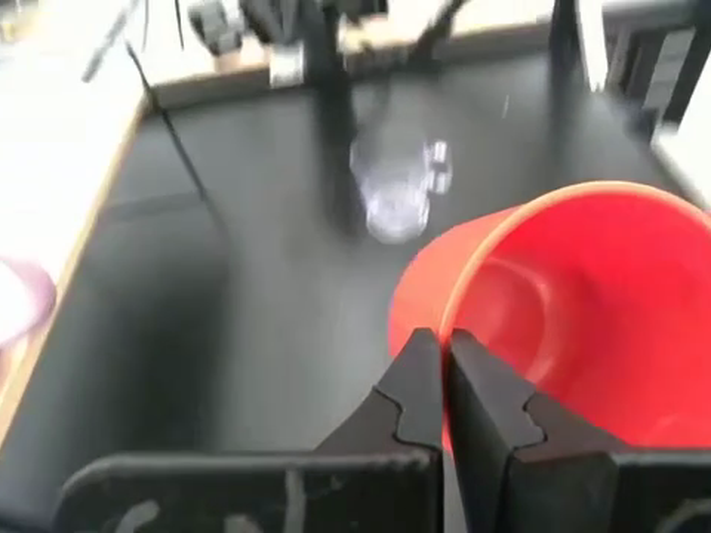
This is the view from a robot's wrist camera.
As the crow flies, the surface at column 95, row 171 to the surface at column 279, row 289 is 0.19 meters.
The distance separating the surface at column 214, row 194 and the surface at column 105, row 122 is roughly 0.16 meters.
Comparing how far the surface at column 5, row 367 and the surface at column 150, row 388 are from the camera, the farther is the surface at column 150, row 388.
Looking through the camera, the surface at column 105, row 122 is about 0.46 meters away.
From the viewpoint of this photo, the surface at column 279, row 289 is 0.48 meters away.
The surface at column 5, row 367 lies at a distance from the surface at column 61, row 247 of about 0.10 meters.
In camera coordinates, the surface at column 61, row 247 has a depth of 0.35 meters.
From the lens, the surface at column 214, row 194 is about 0.60 meters away.
